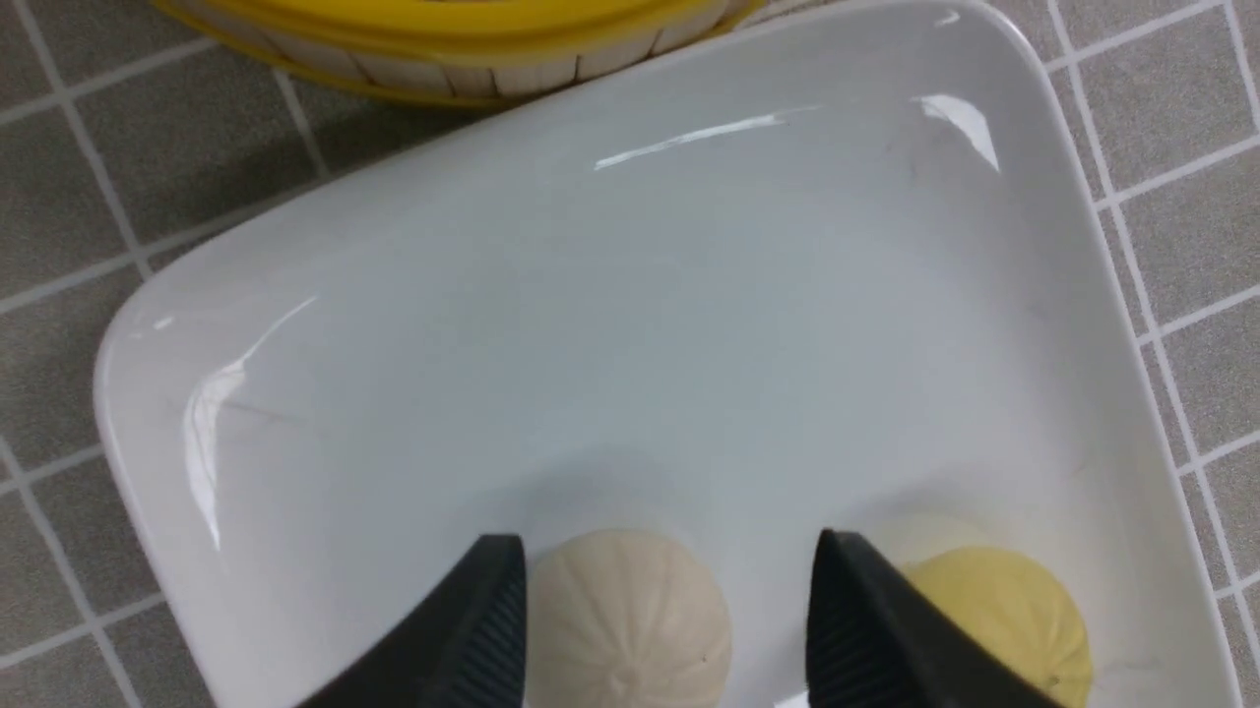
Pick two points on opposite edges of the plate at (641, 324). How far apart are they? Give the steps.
True size: about 25.8 cm
Edges: (173, 611), (1130, 327)
Size in pixels = sqrt((1130 - 173)^2 + (611 - 327)^2) = 998 px
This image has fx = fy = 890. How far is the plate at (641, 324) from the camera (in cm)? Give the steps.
Depth = focal length * true size / size in pixels = 890 * 25.8 / 998 = 23.0 cm
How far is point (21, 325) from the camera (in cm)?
21.5
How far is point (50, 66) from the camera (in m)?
0.21
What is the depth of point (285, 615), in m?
0.22
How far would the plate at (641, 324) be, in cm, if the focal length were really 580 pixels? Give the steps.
Depth = focal length * true size / size in pixels = 580 * 25.8 / 998 = 15.0 cm
